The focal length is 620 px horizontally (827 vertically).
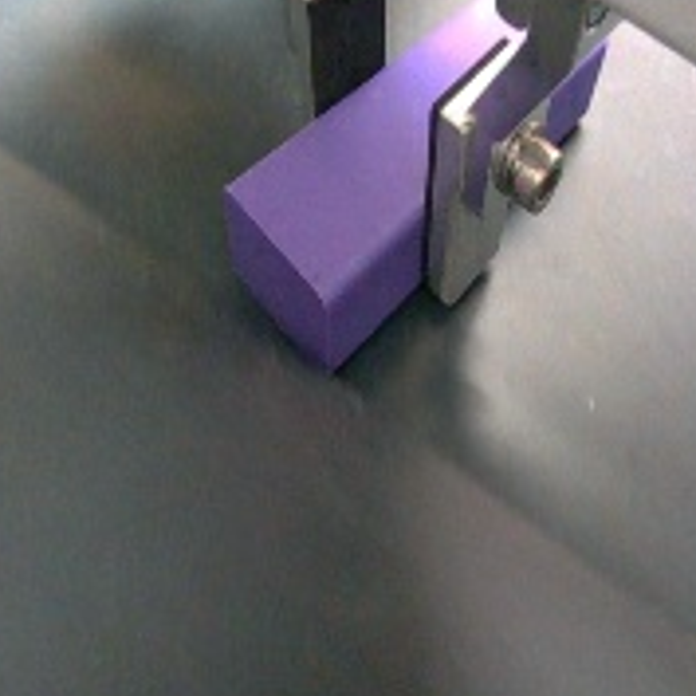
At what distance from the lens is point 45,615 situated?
0.107m

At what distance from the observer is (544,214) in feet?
0.508

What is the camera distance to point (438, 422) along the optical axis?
5.03 inches

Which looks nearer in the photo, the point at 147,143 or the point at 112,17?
the point at 147,143

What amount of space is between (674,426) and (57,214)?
0.469 feet

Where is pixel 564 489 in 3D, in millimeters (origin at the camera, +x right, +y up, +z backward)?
(43, -21, -122)

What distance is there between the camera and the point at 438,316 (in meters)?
0.140

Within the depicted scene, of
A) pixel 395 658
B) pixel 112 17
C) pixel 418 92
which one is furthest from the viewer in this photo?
pixel 112 17

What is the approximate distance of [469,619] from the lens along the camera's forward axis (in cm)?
10.9

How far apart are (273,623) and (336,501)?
0.065 feet

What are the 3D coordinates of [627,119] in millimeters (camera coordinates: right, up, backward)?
(81, 49, -172)

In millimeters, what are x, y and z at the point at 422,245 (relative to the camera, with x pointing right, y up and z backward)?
(17, 17, -136)

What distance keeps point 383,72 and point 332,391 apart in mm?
66

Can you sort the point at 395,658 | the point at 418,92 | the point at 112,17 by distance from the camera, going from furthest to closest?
the point at 112,17 → the point at 418,92 → the point at 395,658

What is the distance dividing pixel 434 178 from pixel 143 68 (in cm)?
9.6

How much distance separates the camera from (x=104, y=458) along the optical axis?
0.119m

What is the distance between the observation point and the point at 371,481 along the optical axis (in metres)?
0.119

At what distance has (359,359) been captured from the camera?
13.4 centimetres

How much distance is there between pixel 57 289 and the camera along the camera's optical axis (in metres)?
0.135

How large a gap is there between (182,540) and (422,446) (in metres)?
0.048

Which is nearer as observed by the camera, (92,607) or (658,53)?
(92,607)

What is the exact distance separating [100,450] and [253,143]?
2.87 inches

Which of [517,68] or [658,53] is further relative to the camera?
[658,53]
